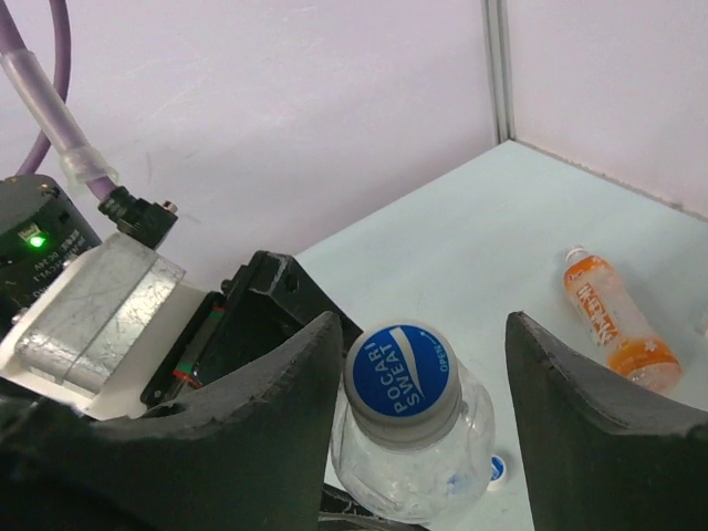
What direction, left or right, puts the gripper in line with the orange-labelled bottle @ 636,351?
right
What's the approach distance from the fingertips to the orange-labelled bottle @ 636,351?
14.9 centimetres
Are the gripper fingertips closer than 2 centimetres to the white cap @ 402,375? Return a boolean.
false
